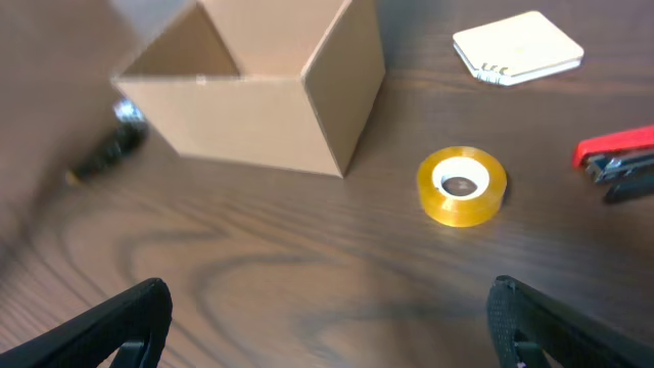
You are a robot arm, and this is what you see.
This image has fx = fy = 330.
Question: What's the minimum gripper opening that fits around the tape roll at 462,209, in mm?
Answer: 53 mm

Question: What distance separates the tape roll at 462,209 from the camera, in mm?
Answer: 209 mm

